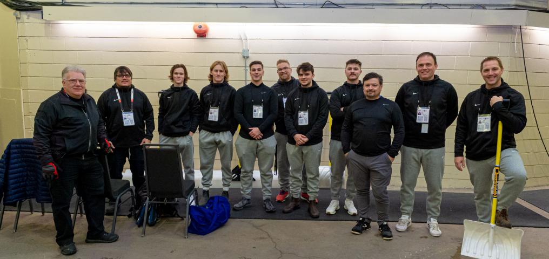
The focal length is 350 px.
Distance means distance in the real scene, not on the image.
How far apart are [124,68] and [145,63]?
129 cm

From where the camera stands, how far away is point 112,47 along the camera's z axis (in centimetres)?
476

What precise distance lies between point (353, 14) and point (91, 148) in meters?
3.40

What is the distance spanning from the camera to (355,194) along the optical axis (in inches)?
166

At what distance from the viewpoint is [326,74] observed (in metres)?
4.71

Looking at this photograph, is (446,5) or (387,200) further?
(446,5)

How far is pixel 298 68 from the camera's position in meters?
3.47

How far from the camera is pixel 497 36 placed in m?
4.44

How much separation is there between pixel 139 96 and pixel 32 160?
1129 millimetres

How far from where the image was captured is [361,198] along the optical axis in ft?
10.2

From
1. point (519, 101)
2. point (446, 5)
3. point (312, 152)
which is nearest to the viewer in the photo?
point (519, 101)

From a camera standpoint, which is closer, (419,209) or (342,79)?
(419,209)

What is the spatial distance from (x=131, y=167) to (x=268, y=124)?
5.02 ft

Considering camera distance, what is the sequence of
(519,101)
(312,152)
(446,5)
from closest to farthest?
1. (519,101)
2. (312,152)
3. (446,5)

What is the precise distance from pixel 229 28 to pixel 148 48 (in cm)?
115

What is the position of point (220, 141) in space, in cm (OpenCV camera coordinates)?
(-59, 13, 379)

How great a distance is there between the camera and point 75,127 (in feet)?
8.67

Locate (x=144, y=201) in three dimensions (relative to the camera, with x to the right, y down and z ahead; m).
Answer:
(-1.31, 0.73, 3.49)

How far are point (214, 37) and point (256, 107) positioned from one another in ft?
5.36

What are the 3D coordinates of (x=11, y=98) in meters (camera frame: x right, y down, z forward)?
(-3.69, -0.44, 4.86)

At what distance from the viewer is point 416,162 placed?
3148mm

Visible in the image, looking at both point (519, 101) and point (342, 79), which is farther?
point (342, 79)

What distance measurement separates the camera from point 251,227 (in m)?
3.30
